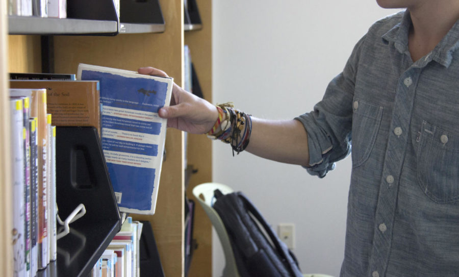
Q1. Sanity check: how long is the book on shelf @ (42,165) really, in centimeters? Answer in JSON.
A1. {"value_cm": 20.9}

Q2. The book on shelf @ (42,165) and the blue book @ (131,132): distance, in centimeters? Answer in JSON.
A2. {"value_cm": 19.7}

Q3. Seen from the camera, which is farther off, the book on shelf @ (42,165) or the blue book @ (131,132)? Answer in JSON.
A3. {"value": "blue book"}

